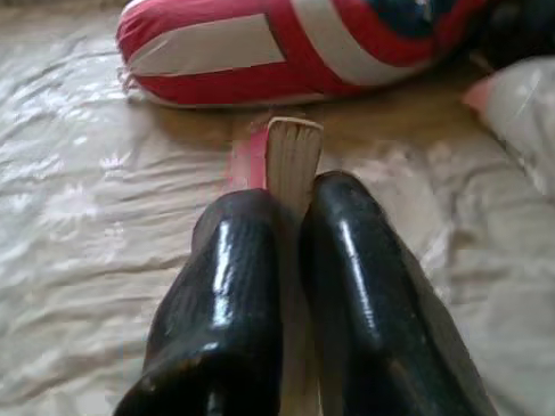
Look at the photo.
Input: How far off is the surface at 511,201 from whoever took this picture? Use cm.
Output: 61 cm.
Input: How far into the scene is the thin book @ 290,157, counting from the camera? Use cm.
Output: 10 cm.
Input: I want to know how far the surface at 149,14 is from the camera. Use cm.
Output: 69 cm.
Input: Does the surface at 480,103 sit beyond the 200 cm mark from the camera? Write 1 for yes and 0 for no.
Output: 0
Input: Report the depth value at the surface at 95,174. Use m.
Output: 0.66 m.
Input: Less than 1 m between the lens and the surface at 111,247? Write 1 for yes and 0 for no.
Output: 1
